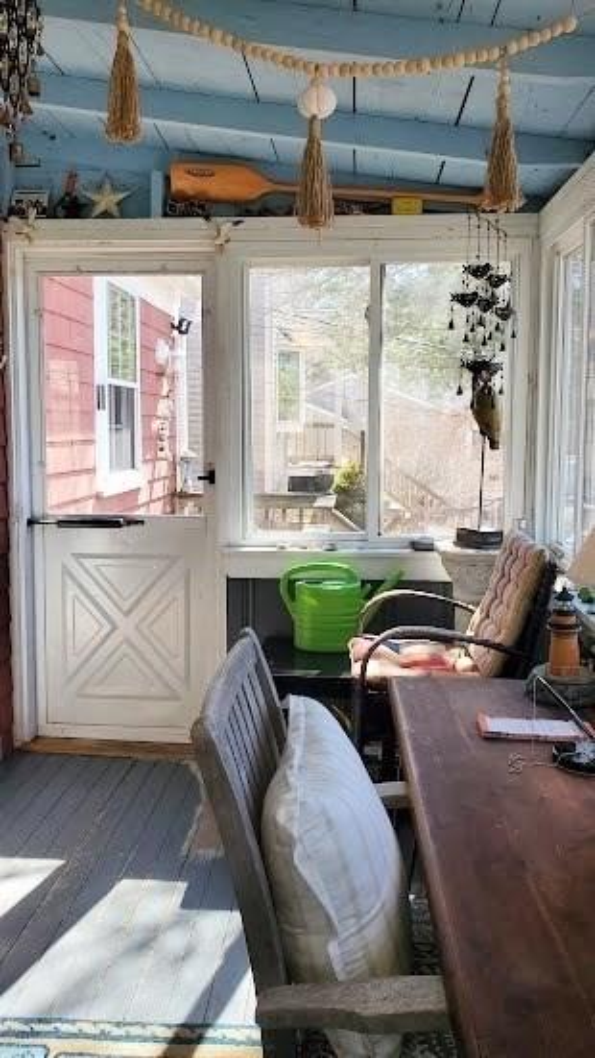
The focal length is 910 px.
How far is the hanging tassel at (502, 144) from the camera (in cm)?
207.6
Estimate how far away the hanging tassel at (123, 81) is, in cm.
197.8
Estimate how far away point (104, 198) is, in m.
3.859
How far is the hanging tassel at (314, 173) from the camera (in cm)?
227.1
